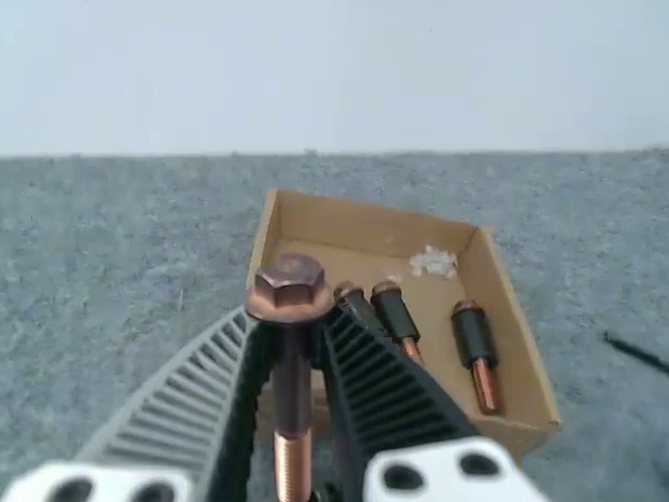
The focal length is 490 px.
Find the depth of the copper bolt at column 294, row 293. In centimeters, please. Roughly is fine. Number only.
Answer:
11
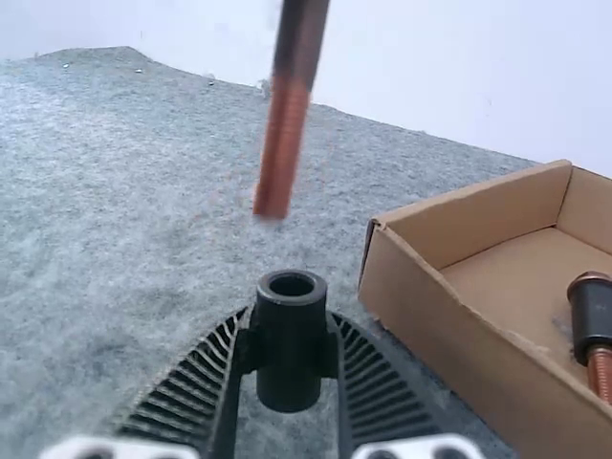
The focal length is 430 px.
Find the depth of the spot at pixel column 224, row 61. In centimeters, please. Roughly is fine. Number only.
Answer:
51
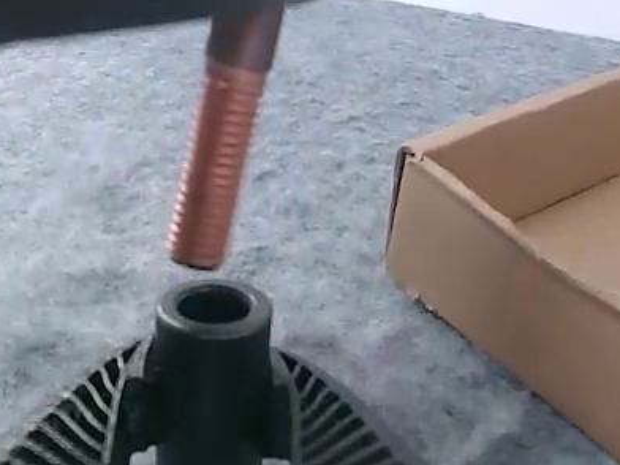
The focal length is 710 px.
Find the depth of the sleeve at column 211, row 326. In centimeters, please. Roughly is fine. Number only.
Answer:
11
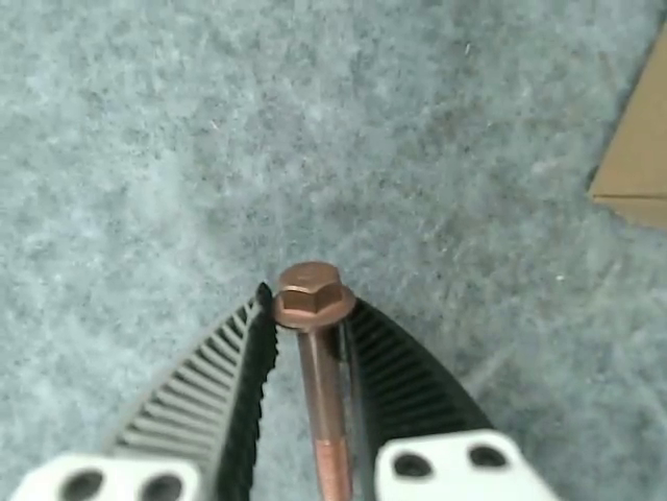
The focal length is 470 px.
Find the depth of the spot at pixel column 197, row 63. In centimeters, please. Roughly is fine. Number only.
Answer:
13
